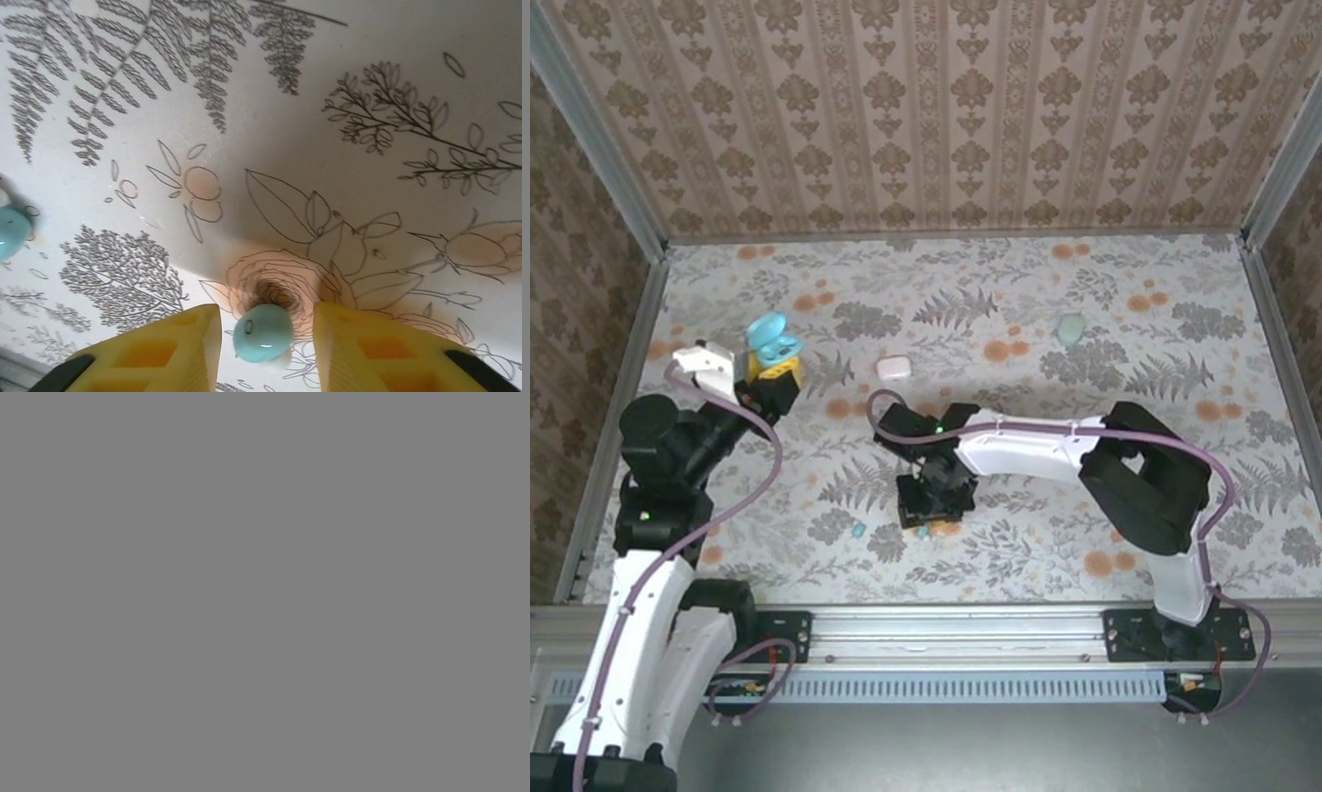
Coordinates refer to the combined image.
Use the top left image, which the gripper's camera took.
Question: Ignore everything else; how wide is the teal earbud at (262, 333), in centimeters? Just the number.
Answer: 1.8

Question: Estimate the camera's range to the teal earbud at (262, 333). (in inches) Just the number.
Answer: 3.6

